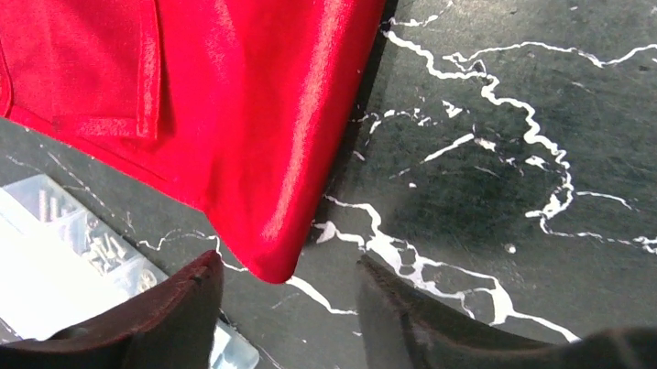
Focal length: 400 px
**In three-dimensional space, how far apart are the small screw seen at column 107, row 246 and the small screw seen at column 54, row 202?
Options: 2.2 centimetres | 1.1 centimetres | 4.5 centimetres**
4.5 centimetres

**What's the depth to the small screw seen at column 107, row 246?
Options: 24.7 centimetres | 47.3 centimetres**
24.7 centimetres

